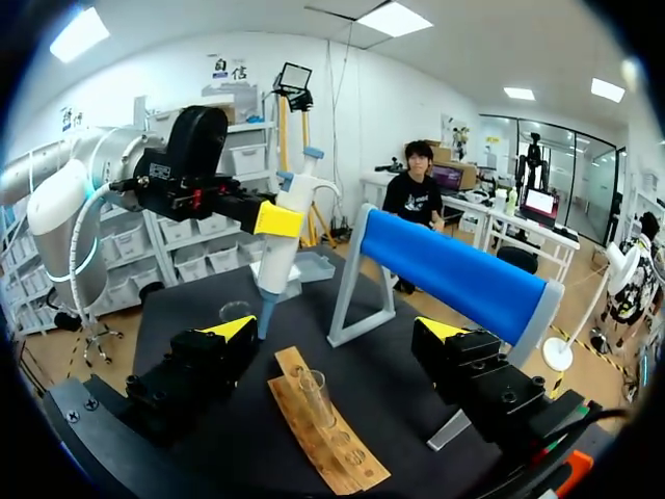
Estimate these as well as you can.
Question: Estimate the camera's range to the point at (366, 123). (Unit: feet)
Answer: Approx. 8.6 ft

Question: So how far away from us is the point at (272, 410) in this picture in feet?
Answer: Approx. 0.9 ft

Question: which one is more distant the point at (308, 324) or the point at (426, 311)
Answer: The point at (426, 311)

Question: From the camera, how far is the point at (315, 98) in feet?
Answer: Approx. 7.0 ft

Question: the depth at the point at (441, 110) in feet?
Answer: Approx. 10.8 ft

